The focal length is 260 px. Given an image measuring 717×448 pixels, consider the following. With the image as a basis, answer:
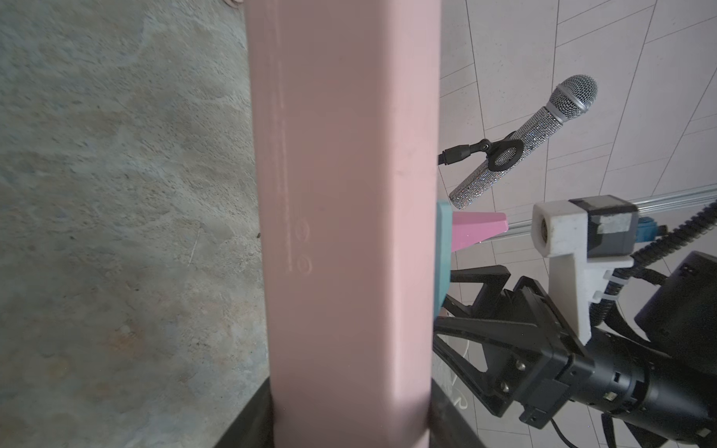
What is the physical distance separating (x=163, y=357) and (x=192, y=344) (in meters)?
0.015

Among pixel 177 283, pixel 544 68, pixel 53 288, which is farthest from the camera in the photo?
pixel 544 68

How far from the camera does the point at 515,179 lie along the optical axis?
2.544ft

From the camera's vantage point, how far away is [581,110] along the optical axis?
0.373 m

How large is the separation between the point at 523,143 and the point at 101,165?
48.3 cm

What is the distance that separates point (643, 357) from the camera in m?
0.198

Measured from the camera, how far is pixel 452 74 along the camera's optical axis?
1.878 ft

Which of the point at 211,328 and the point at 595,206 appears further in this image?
the point at 595,206

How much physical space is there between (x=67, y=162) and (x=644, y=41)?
80.5cm

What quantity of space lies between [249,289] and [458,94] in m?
0.606

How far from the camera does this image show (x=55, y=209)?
0.348 feet

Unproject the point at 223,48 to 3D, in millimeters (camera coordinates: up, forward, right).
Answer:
(128, 209, -106)

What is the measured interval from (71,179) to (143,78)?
7.0 centimetres

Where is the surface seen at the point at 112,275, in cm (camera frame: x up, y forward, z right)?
(-2.2, 11.6, -11.3)

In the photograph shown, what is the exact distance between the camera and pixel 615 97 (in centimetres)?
58.1

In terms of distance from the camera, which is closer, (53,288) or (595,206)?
(53,288)

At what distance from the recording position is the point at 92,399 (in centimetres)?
9.9

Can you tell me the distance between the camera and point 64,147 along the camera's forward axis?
11.4 cm

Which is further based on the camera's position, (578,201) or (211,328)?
(578,201)

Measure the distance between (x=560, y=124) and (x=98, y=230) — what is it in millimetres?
511

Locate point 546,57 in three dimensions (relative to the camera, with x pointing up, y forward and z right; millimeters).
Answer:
(302, 534, 366)

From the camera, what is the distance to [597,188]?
77.3 centimetres

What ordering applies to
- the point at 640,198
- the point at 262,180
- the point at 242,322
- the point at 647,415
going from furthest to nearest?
1. the point at 640,198
2. the point at 647,415
3. the point at 242,322
4. the point at 262,180
